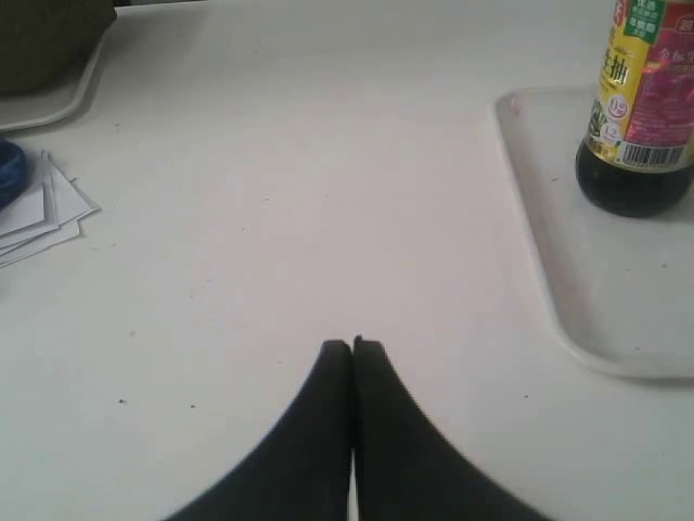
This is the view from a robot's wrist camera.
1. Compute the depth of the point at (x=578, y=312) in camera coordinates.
From the viewpoint of this photo, the point at (x=578, y=312) is 278 mm away.
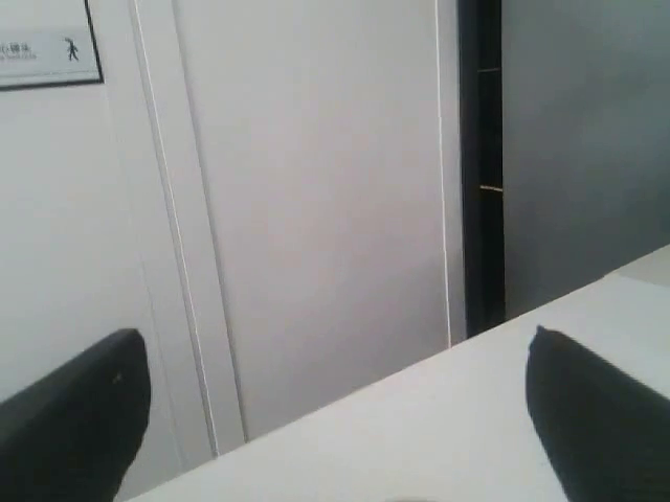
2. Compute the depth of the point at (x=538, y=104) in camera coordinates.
From the viewpoint of this photo, the point at (x=538, y=104) is 1082 mm away.
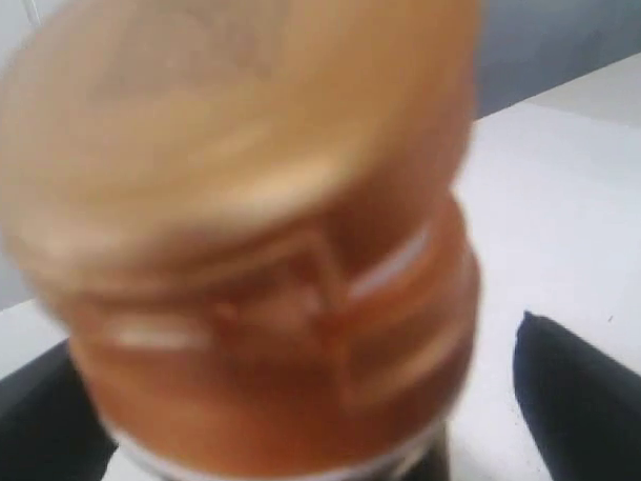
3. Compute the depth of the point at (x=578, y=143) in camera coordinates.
From the viewpoint of this photo, the point at (x=578, y=143) is 641 mm away.
